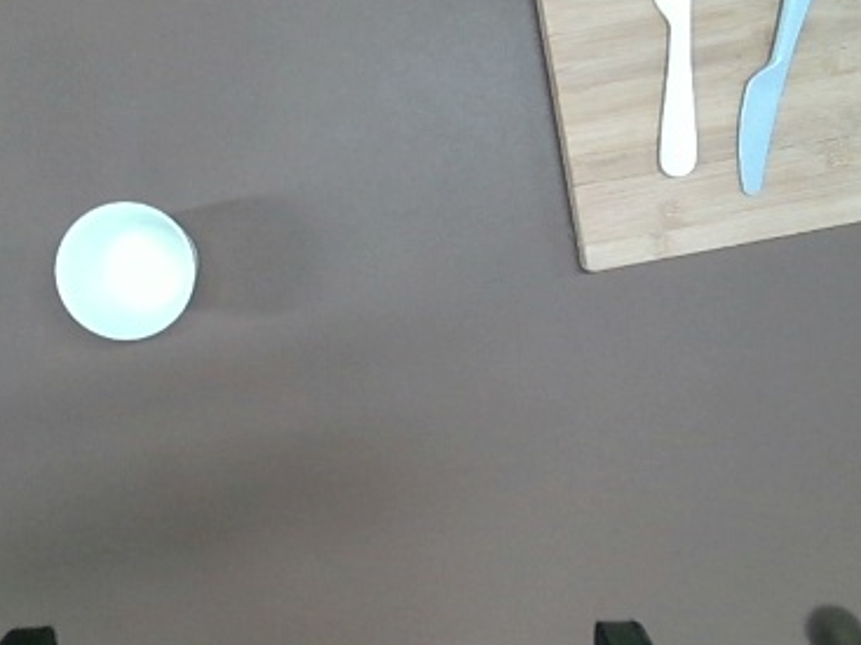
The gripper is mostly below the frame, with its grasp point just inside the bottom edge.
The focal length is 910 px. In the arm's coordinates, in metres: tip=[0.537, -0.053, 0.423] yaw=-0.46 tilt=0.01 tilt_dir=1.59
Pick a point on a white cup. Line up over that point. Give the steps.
White cup: at (127, 261)
Going straight down, the gripper lands at: (366, 330)
Gap right in the picture: about -0.137 m
Gap up in the picture: about 0.049 m
Picture right, in the arm's axes = (cos(yaw), sin(yaw)) = (cos(-0.46), sin(-0.46)) = (0.896, -0.444)
Picture up, in the arm's axes = (-sin(yaw), cos(yaw)) = (0.444, 0.896)
Move = gap right * picture right + gap up * picture up = -0.137 * (0.896, -0.444) + 0.049 * (0.444, 0.896) = (-0.101, 0.105) m
Target = tip + move = (0.537, -0.053) + (-0.101, 0.105) = (0.436, 0.052) m
Length of the move = sqrt((-0.101)^2 + 0.105^2) = 0.146 m
Already lined up (within 0.02 m)? 0.146 >= 0.02, so no
